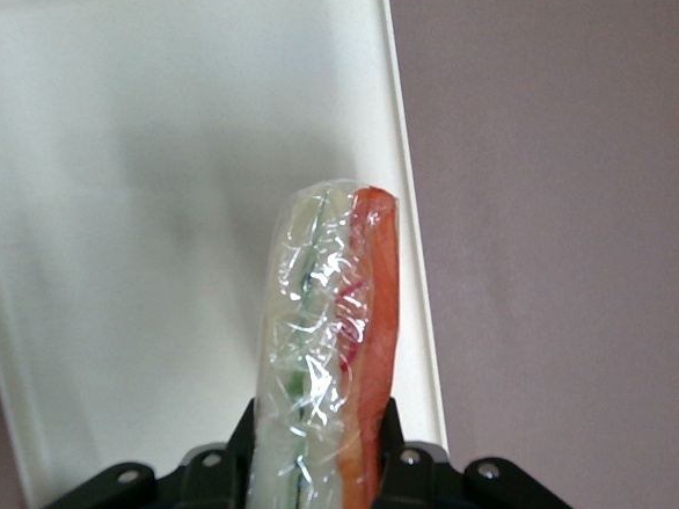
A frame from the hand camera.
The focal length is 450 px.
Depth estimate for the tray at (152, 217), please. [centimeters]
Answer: Around 26.9 cm.
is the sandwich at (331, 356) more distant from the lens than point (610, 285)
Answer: No.
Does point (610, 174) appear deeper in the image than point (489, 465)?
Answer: Yes.
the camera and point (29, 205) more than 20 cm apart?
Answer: Yes.
